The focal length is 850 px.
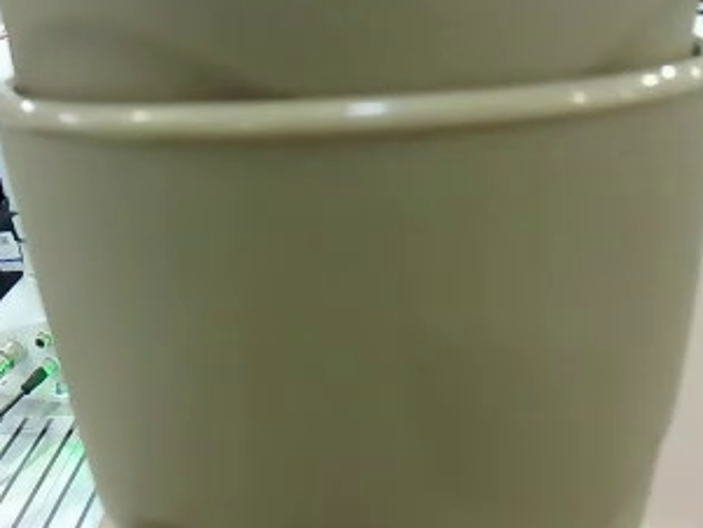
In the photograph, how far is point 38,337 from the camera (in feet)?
2.765

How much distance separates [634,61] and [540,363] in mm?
25

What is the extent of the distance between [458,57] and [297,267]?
0.063 ft

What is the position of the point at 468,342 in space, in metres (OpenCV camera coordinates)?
(0.009, 0.006, 0.065)

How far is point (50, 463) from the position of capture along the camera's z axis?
0.769 meters

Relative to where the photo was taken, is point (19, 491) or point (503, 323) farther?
point (19, 491)

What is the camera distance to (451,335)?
6.4 centimetres

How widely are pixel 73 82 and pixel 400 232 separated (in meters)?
0.029

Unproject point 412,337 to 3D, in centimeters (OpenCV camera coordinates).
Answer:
(0.5, 0.6, 6.4)

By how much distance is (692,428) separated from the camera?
19.79 inches

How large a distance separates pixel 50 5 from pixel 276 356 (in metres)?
0.033

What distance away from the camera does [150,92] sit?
60mm

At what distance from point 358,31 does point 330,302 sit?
0.020 meters

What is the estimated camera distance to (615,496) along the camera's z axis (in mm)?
80

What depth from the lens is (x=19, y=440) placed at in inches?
31.74

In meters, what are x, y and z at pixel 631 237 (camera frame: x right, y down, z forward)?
(0.023, -0.002, 0.066)

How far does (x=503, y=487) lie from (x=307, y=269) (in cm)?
2.8

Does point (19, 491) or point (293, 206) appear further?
point (19, 491)

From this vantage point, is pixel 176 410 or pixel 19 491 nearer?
pixel 176 410

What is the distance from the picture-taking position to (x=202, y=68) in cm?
5.9

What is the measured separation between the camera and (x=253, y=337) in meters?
0.065
